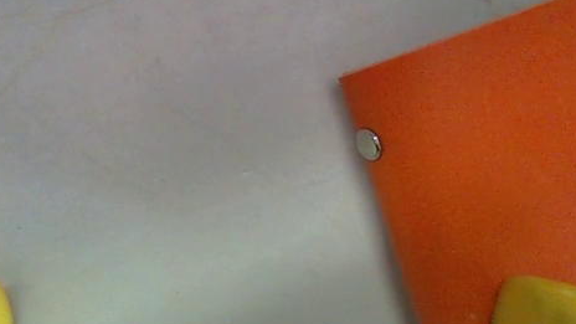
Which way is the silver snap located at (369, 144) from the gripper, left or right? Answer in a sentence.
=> To center on the silver snap located at (369, 144), the arm must translate right.
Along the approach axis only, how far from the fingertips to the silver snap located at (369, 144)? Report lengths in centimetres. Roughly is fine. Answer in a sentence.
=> The gripper's remaining advance to be level with the silver snap located at (369, 144) is 1 cm.
